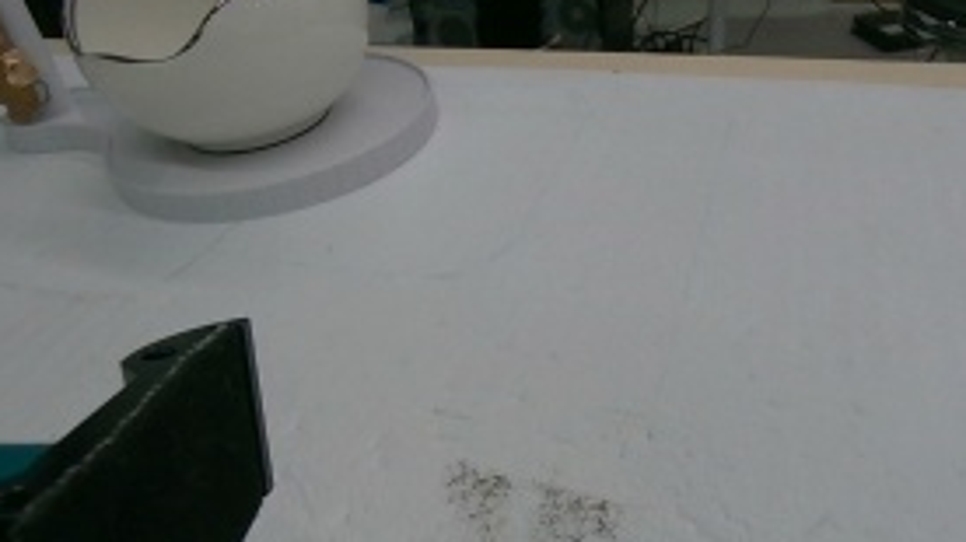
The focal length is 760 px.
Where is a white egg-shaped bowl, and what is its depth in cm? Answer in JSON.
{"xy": [215, 22], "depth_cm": 30.1}
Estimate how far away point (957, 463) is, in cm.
20.4
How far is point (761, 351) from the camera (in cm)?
24.4
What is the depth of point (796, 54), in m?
2.029
